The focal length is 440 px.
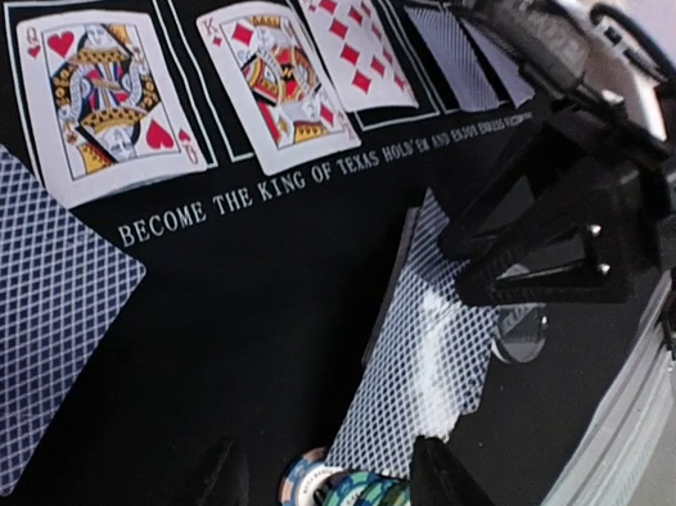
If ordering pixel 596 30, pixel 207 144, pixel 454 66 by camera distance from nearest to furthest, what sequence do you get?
pixel 596 30 < pixel 207 144 < pixel 454 66

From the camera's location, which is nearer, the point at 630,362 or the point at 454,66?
the point at 454,66

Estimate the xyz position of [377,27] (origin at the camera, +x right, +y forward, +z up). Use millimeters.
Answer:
(24, 241, 137)

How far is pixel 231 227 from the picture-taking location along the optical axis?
0.17m

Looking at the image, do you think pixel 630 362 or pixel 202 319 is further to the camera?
pixel 630 362

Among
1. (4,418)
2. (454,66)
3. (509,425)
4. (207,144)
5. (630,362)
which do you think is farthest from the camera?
(630,362)

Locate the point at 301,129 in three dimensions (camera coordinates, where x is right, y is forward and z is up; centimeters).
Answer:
(-1.6, 18.7, 5.4)

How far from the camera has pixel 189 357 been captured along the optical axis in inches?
5.68

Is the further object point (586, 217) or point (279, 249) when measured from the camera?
point (279, 249)

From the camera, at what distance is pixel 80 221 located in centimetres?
13.2

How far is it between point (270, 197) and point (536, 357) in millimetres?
198

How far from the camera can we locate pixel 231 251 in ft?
0.54

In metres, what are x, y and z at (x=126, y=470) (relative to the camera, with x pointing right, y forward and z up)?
(-0.069, 0.121, -0.073)

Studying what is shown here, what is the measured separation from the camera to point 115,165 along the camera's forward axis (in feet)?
0.44

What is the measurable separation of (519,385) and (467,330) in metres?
0.08

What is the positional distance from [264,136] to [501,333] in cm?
16.5

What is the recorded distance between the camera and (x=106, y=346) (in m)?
0.13

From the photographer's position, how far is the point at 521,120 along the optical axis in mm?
326

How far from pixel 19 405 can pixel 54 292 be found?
0.117 feet

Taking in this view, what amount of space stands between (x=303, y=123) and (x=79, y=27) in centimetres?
10.7

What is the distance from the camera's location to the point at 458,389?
185mm

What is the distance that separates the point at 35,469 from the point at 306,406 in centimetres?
10.3

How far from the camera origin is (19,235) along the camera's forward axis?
10.9cm
